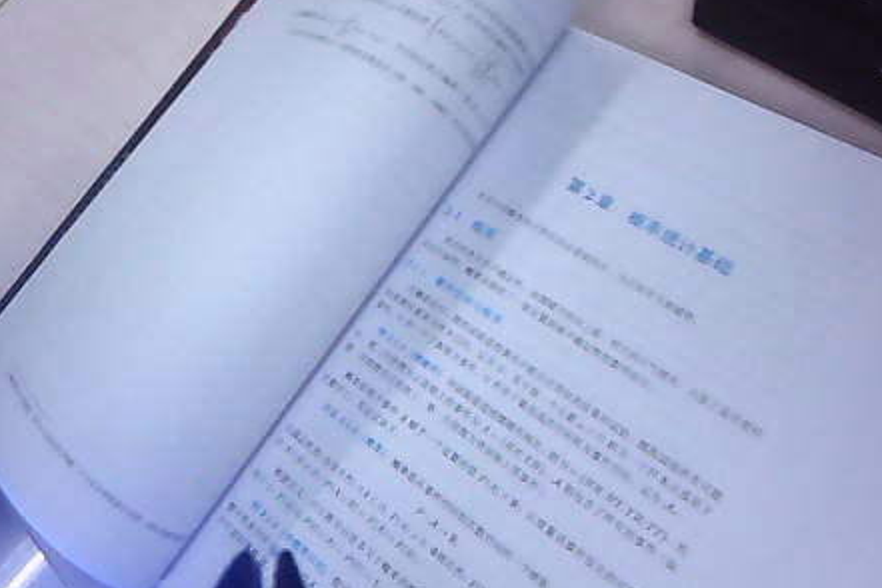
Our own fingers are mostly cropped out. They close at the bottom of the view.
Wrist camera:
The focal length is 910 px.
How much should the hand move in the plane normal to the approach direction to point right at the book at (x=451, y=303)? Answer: right 3.8 cm, then down 11.6 cm
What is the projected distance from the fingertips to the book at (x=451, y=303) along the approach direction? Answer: 19.7 cm
